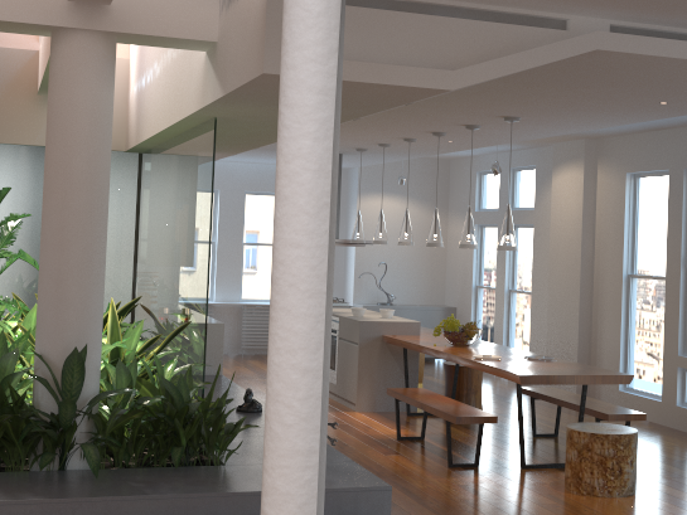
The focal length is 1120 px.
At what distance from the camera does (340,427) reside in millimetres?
9417

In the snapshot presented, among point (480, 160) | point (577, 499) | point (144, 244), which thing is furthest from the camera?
point (480, 160)

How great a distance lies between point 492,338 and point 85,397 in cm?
872

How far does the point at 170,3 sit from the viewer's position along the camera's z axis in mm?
5758

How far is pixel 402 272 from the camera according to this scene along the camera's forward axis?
14970 millimetres

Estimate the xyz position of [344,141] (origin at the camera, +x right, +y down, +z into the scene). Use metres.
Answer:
(0.01, -1.13, 10.89)

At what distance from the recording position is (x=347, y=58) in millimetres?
5014

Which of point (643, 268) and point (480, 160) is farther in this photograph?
point (480, 160)

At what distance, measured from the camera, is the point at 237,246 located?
14.9 metres

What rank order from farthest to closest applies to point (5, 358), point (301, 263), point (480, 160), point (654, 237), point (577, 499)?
point (480, 160)
point (654, 237)
point (577, 499)
point (5, 358)
point (301, 263)

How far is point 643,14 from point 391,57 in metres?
1.25

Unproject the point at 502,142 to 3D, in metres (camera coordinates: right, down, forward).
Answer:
(1.47, -1.07, 10.29)

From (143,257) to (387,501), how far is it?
4636 millimetres

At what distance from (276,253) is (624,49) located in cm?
384

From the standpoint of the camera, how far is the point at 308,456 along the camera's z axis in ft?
6.10

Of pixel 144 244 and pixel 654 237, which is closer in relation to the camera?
pixel 144 244

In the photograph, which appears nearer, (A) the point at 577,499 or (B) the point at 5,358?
(B) the point at 5,358

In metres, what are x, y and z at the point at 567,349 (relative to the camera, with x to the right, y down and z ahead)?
(2.33, 0.96, 11.59)

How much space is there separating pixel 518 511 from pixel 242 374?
254 inches

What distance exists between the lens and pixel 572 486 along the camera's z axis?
7220mm

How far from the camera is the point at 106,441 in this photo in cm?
569

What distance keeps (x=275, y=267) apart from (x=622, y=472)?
5.73m

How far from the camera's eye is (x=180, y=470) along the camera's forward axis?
5750 mm
